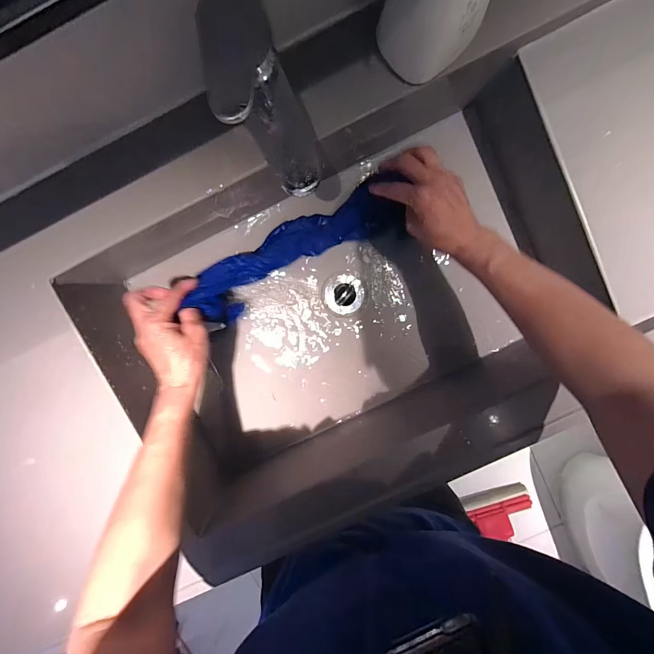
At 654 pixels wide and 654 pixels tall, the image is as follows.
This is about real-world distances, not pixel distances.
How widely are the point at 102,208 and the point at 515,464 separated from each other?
5.007 feet

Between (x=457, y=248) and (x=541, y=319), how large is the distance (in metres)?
0.117

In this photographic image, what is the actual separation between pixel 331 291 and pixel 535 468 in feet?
4.430

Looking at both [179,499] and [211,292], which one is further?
[211,292]

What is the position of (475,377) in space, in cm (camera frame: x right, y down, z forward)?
(24.3, 8.3, 55.3)

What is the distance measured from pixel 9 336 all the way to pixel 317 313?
2.469 ft

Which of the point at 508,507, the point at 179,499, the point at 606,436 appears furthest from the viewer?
the point at 508,507

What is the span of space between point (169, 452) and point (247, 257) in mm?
264

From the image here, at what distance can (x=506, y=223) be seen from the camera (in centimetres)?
52.9

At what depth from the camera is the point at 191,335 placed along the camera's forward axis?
39.4cm

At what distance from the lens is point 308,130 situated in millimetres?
375

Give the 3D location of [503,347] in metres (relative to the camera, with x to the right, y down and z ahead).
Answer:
(0.284, 0.032, 0.543)

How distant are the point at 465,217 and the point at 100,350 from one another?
466mm

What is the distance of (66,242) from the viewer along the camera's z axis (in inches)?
15.33

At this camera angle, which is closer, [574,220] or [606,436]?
[606,436]

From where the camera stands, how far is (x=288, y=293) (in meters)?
0.538

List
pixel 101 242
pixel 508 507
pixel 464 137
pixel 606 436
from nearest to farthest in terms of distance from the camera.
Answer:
1. pixel 606 436
2. pixel 101 242
3. pixel 464 137
4. pixel 508 507

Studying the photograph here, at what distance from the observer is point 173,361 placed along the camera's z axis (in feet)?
1.243

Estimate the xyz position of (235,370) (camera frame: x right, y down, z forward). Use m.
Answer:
(-0.151, 0.071, 0.556)

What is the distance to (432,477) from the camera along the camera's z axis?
0.434 m

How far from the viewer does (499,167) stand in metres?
0.513

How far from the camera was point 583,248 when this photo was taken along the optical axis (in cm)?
42.6

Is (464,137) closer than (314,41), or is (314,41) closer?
(314,41)
